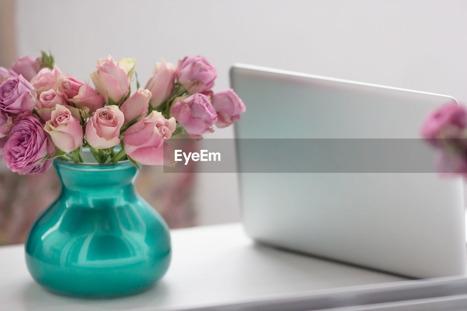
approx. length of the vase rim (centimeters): 8.2
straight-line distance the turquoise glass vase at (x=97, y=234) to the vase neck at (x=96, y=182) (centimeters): 5.5
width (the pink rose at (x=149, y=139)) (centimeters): 4.9
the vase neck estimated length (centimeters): 7.9
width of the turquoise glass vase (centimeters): 14.1
